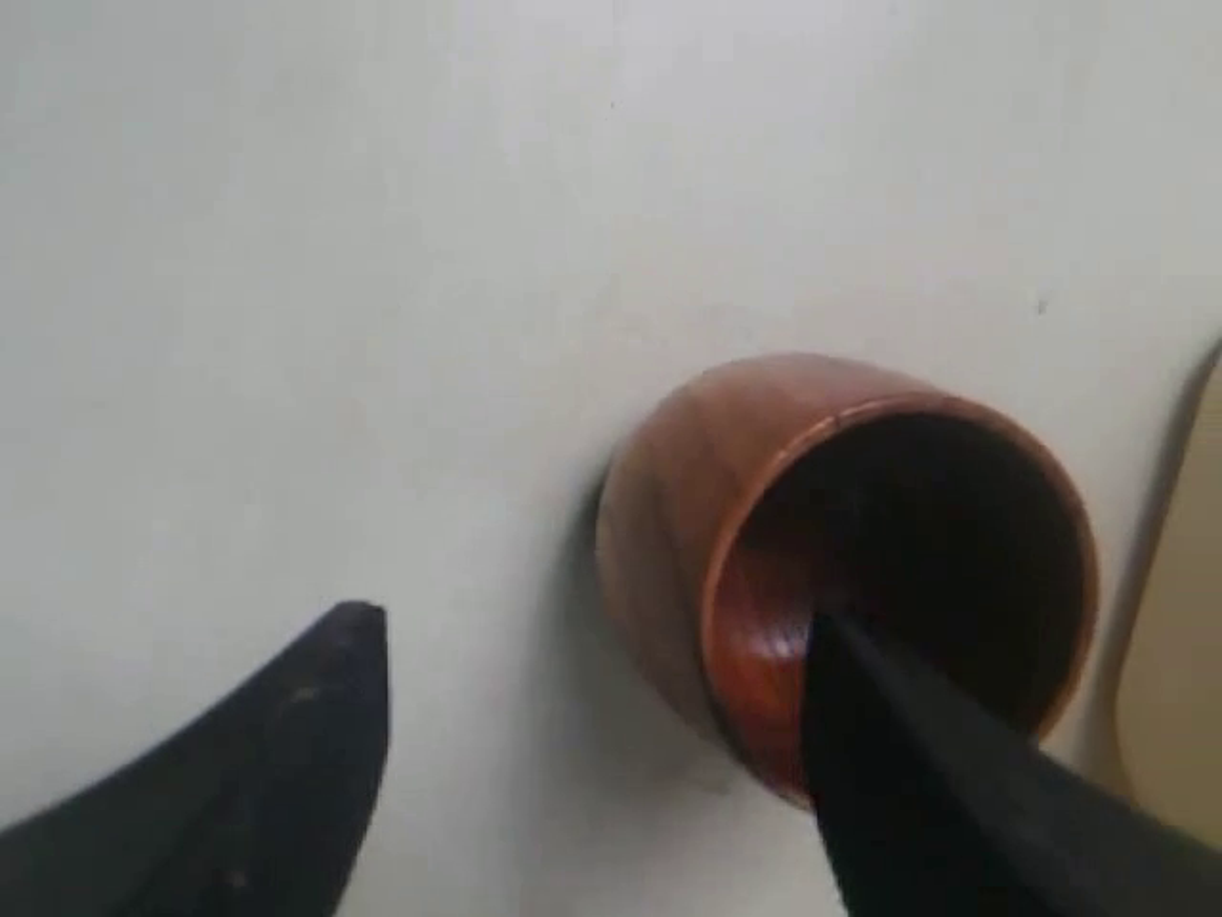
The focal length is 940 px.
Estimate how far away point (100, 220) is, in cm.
18.4
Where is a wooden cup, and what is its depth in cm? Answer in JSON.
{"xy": [795, 486], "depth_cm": 20.2}
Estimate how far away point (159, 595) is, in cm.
19.3
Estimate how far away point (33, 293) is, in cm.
18.3
